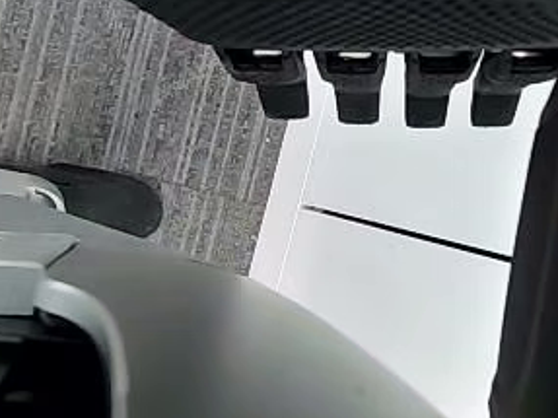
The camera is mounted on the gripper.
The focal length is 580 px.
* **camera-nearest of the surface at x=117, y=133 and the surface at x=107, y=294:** The surface at x=107, y=294.
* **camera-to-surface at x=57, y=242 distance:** 10.2 centimeters.
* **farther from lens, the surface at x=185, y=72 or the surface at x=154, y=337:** The surface at x=185, y=72.
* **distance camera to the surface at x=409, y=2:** 7.4 centimeters.
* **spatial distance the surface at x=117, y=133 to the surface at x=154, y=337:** 55.5 centimeters.
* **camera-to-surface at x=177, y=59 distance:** 61.3 centimeters.
